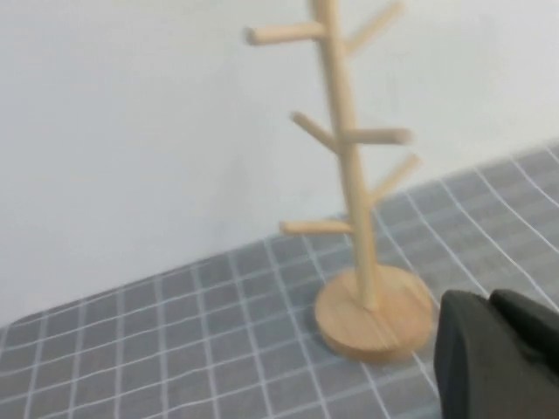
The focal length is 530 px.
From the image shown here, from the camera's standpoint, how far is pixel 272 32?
1.260 feet

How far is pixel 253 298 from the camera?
0.609 meters

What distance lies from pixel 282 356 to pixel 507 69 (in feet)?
1.456

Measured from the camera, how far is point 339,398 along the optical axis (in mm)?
483

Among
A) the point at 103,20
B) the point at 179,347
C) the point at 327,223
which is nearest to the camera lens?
the point at 327,223

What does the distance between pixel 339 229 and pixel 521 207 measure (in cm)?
28.5

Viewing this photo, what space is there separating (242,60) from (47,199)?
0.270m

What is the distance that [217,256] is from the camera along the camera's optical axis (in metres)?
0.683

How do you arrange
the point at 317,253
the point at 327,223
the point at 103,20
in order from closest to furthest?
the point at 327,223 → the point at 103,20 → the point at 317,253

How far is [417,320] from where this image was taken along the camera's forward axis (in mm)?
515

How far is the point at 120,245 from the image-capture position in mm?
653

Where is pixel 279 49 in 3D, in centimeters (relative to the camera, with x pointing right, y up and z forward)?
(0.6, 18.0, 57.1)

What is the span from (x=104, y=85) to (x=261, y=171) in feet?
0.656

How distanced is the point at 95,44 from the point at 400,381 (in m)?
0.438

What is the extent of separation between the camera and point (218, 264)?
670 millimetres

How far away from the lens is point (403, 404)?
1.528 feet

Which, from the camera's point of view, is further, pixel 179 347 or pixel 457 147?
pixel 457 147

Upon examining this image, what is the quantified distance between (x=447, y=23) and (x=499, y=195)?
0.218 metres

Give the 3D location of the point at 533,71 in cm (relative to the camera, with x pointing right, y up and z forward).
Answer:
(32.4, 18.2, 66.7)

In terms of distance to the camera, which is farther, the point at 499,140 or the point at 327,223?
the point at 499,140

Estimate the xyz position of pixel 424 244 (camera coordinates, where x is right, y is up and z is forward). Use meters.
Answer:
(0.176, -0.034, 0.623)

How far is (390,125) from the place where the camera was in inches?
26.00

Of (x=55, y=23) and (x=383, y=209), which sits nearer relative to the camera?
(x=55, y=23)
